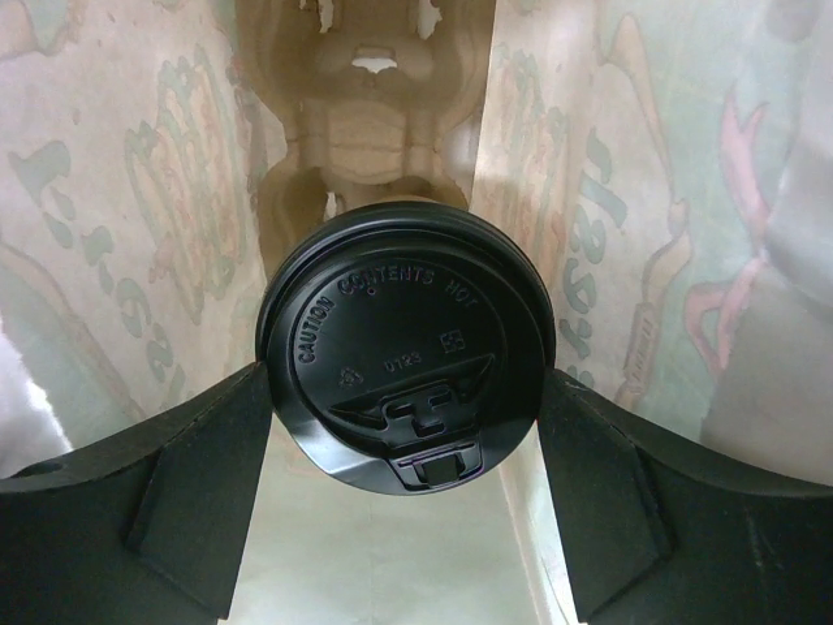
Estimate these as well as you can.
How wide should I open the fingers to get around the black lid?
About 79 mm, judging by the image.
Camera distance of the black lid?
That's 136 mm.
